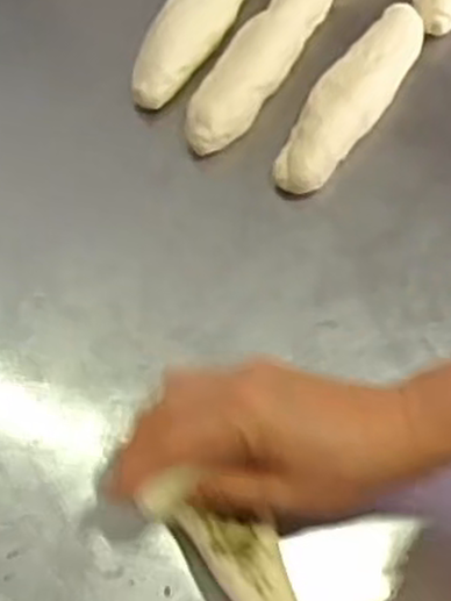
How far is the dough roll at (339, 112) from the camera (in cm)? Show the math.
Endpoints: (417, 13), (277, 189)
Physical size ≈ 14.2 cm
Apparent size = √((417 - 277)² + (189 - 13)²) = 225 px
Focal length ≈ 910 px
Depth = focal length · physical size / apparent size = 910 · 14.2 / 225 = 57.4 cm
